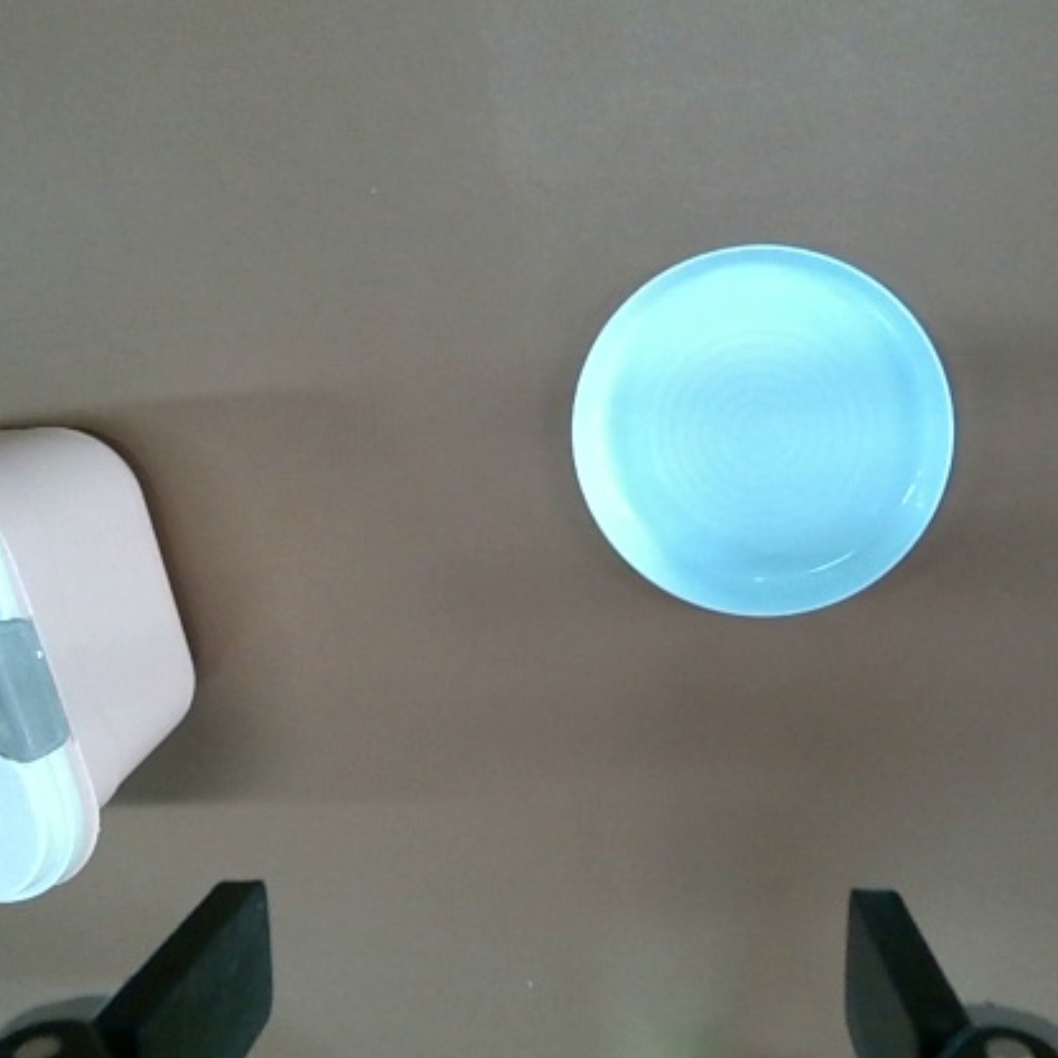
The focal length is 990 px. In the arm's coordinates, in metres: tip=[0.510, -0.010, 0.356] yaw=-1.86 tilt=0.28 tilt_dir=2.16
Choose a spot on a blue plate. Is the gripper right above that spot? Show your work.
Blue plate: pixel (761, 410)
Spot straight below the gripper: (735, 444)
Error right in the picture ~ 0.013 m
Error up in the picture ~ 0.017 m
Picture right, in the arm's axes = (cos(yaw), sin(yaw)) = (cos(-1.86), sin(-1.86)) = (-0.285, -0.958)
Picture up, in the arm's axes = (-sin(yaw), cos(yaw)) = (0.958, -0.285)
Move = error right * picture right + error up * picture up = 0.013 * (-0.285, -0.958) + 0.017 * (0.958, -0.285) = (0.013, -0.017) m
Goal = tip + move = (0.510, -0.010) + (0.013, -0.017) = (0.523, -0.027) m
Length of the move = sqrt(0.013**2 + (-0.017)**2) = 0.021 m
Lined up (within 0.02 m)? 0.021 >= 0.02, so no
